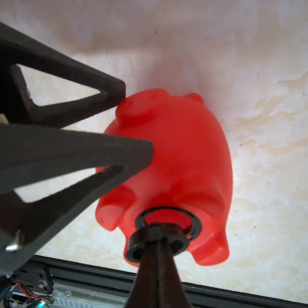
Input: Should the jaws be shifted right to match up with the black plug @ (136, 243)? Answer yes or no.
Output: No
